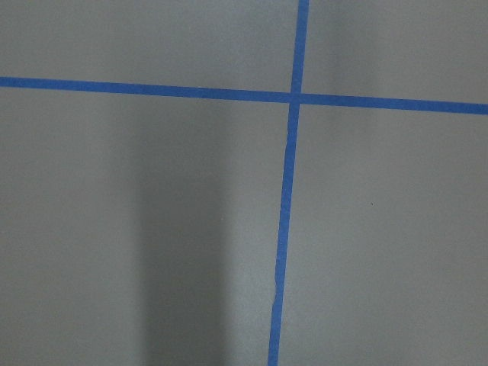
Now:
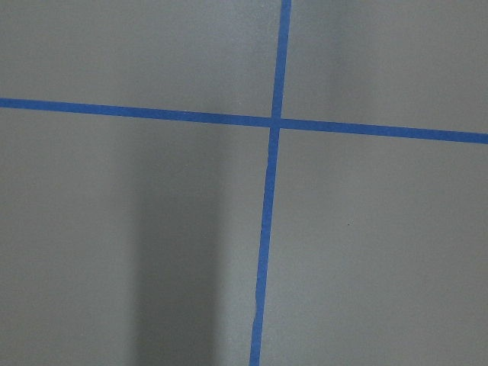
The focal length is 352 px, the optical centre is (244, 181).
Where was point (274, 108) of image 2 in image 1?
[294, 83]
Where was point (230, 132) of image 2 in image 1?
[247, 108]
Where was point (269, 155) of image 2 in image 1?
[288, 133]
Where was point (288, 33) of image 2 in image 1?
[308, 0]
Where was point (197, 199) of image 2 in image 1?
[214, 179]
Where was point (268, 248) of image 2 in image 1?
[287, 230]
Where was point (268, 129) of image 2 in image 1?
[287, 104]
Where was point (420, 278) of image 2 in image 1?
[445, 259]
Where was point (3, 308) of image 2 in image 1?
[18, 292]
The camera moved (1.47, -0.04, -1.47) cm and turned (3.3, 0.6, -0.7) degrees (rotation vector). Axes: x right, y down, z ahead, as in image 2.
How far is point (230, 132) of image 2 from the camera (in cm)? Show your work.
Same point in image 1: (247, 108)
Lens distortion: small
With the camera's turn undone = (247, 108) rotated by (-3.3, -0.6, 0.7) degrees = (244, 129)
Disparity in x = 244 - 230 = 14 px
Pixels from centre = 244 - 244 = 0 px
Depth = (focal length × move right - pixels from centre × move ahead) / disparity = (352 × 1.47 - 0 × (-1.47)) / 14 = (517.44 - 0) / 14 = 517.44 / 14 = 37.0 cm
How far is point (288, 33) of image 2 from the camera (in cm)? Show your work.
Same point in image 1: (308, 0)
Lens distortion: small
With the camera's turn undone = (308, 0) rotated by (-3.3, -0.6, 0.7) degrees = (305, 26)
Disparity in x = 305 - 288 = 17 px
Pixels from centre = 305 - 244 = 61 px
Depth = (focal length × move right - pixels from centre × move ahead) / disparity = (352 × 1.47 - 61 × (-1.47)) / 17 = (517.44 - (-89.67)) / 17 = 607.11 / 17 = 35.7 cm
